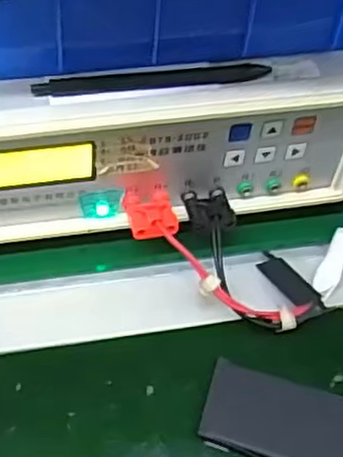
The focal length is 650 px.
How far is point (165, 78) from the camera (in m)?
0.373
